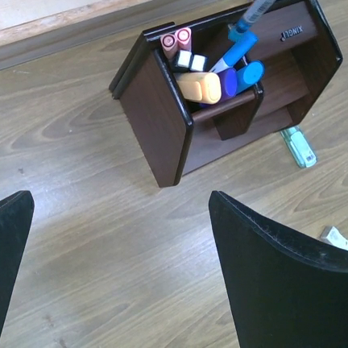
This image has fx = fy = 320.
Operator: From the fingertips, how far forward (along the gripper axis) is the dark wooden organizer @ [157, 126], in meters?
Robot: approx. 0.142 m
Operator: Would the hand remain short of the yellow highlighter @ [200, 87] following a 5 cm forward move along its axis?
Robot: yes
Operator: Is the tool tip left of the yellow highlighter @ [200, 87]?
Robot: yes
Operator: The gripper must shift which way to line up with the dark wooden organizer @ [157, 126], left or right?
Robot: right
